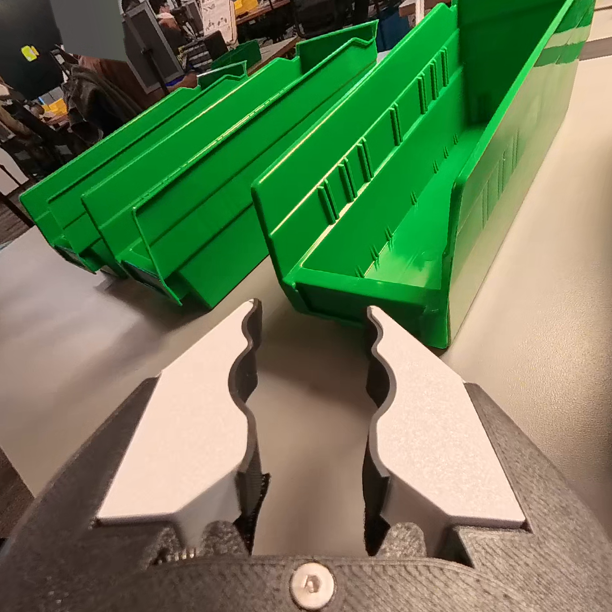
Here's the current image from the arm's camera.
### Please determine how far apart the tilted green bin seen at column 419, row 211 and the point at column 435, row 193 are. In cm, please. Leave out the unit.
2.5

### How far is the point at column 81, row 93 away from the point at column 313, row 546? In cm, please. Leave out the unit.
249.3

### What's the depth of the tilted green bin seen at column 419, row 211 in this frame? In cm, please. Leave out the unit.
29.6

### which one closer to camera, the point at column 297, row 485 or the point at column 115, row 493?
point at column 115, row 493

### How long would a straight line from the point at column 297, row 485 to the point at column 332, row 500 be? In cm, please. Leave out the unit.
2.0

